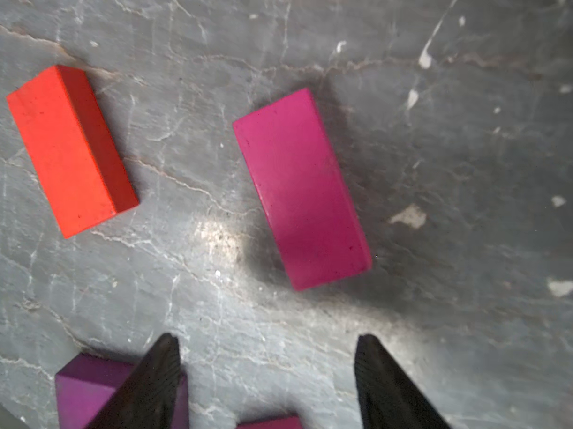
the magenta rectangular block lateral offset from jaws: right: 0.3 inches
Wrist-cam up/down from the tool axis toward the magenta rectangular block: up
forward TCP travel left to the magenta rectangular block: 1.2 inches
